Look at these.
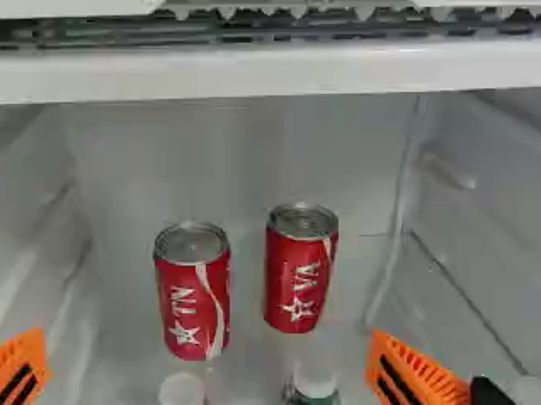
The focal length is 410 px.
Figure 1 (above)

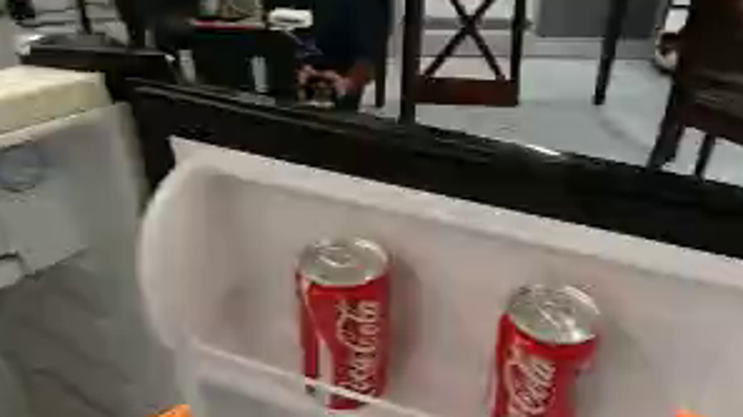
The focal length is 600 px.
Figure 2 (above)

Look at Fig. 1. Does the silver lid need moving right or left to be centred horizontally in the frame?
right
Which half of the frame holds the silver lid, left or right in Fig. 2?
right
